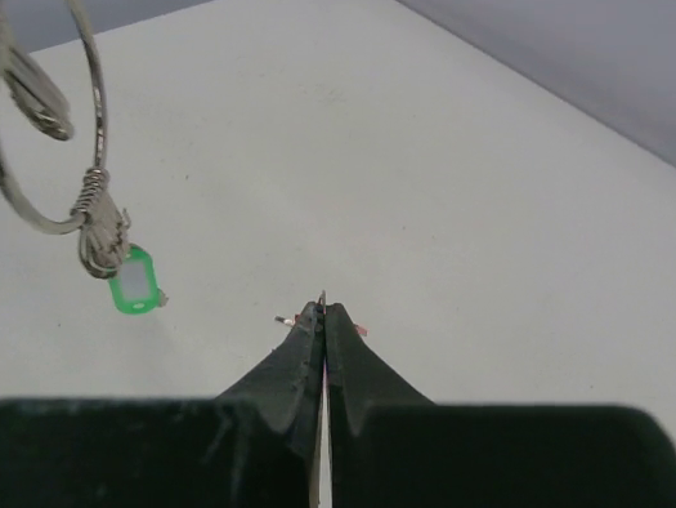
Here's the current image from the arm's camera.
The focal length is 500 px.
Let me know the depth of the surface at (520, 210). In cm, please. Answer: About 48.1 cm.
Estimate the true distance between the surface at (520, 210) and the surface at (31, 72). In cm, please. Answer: About 43.0 cm.
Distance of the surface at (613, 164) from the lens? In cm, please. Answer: About 53.6 cm.
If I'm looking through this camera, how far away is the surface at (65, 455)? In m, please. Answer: About 0.032 m.
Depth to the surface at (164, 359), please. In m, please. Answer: About 0.358 m.
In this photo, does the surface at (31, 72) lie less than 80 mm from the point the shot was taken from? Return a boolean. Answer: False
